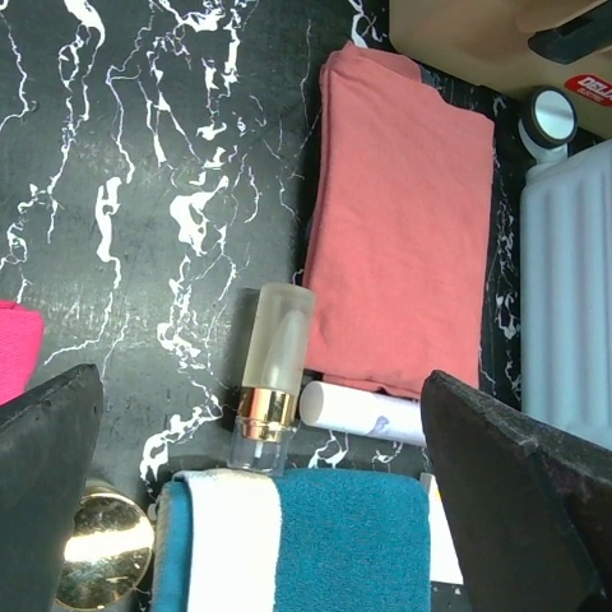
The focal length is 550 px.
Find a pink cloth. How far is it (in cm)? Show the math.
Pixel: (399, 223)
Edge pixels: (387, 390), (410, 59)
Apparent span = √((410 − 387)² + (390 − 59)²) = 332 px
Real span ≈ 26.0 cm
Distance from the camera = focal length × real span ÷ apparent span = 550 × 26.0 ÷ 332 = 43.1 cm
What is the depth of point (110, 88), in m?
0.337
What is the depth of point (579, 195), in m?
0.447
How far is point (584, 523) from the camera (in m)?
0.073
